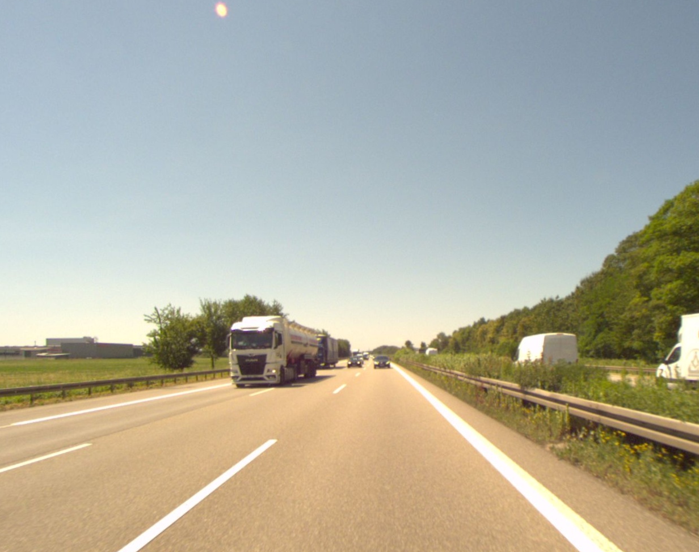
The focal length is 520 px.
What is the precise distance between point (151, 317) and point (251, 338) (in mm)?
22874

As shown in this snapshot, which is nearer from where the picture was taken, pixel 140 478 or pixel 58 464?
pixel 140 478

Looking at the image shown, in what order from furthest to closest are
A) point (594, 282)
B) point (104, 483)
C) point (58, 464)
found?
point (594, 282), point (58, 464), point (104, 483)

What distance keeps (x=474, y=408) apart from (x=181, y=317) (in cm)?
3782

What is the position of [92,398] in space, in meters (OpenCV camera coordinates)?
(-11.31, 5.50, 22.97)

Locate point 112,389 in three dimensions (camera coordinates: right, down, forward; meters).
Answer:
(-13.16, 6.43, 29.00)

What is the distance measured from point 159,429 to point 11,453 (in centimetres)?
308

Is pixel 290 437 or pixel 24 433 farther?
pixel 24 433

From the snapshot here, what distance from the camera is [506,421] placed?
11317 millimetres

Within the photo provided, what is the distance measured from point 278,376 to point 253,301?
1914 inches

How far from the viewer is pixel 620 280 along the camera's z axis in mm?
66741

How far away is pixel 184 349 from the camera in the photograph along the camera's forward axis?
47.8 metres

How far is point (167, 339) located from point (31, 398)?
26956 millimetres

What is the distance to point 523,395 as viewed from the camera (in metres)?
11.1

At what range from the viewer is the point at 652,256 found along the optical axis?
2022 inches

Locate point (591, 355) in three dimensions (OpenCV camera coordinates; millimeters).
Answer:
(11190, 3673, 22873)

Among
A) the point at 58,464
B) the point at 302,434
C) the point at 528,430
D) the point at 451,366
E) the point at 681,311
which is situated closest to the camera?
the point at 58,464

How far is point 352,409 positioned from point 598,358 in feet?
45.6

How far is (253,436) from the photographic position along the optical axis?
1065cm

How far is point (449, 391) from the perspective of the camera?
19.0 meters

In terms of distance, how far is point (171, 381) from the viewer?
36.7 meters

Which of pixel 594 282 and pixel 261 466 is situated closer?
pixel 261 466

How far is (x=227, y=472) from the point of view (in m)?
7.32
